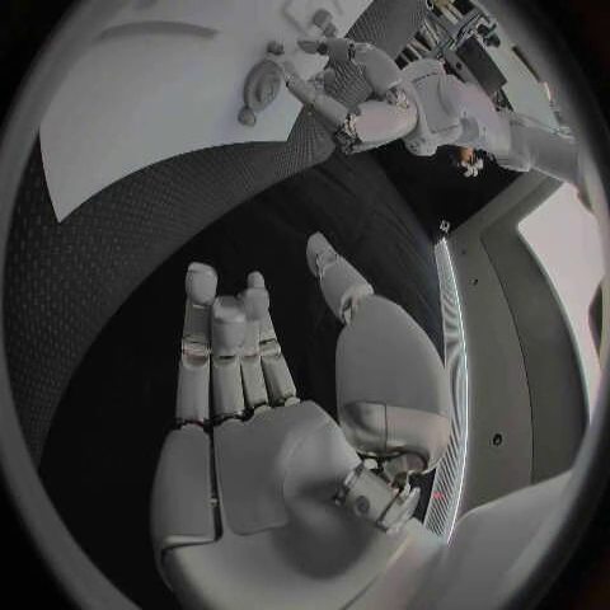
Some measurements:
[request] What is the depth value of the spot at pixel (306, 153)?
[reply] I'd estimate 46.7 cm.
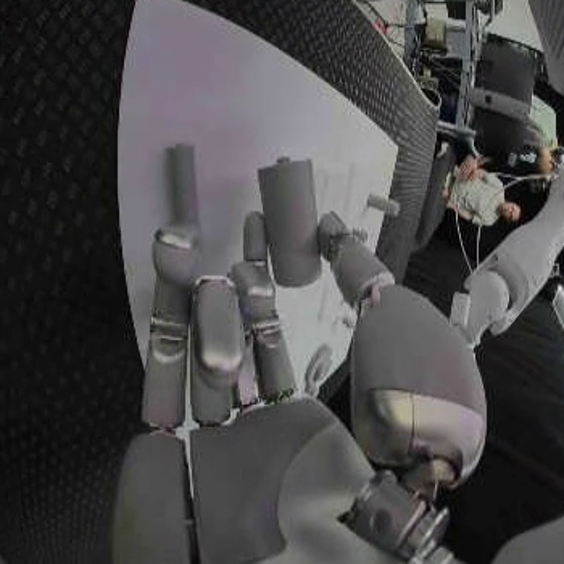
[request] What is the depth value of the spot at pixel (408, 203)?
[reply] I'd estimate 47.0 cm.
